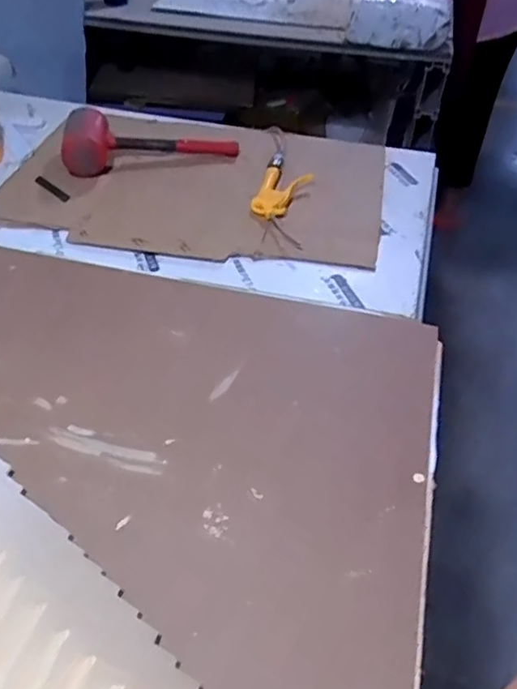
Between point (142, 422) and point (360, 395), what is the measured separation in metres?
0.245

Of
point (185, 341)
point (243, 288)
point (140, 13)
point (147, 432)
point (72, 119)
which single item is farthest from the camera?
point (140, 13)

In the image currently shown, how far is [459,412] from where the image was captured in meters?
1.966

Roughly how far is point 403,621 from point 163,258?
58.6cm

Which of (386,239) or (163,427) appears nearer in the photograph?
(163,427)

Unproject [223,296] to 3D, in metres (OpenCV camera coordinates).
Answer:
(-0.048, -0.066, 0.804)

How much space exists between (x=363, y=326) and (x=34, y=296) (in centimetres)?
43.5

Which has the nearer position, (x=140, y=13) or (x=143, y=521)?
(x=143, y=521)

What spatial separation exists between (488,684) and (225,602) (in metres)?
0.977

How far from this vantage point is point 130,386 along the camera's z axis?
677 millimetres

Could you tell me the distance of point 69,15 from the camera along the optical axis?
1.662 meters

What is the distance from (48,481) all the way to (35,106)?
3.190 feet

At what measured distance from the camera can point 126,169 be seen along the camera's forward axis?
1.103 meters

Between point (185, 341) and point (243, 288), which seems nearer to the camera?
point (185, 341)

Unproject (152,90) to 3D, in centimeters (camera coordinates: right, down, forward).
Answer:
(-37.0, -89.0, 206.2)

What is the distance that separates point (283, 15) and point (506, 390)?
1406 mm

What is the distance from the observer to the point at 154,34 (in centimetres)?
186.7

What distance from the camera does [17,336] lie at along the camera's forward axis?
72.2cm

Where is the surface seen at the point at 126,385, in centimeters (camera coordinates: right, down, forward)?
(-15.3, 4.7, 67.8)

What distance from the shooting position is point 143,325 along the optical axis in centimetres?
75.6

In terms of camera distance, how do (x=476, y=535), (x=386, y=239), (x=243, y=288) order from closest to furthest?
(x=243, y=288), (x=386, y=239), (x=476, y=535)

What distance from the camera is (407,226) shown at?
0.978m

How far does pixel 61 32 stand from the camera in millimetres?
1707
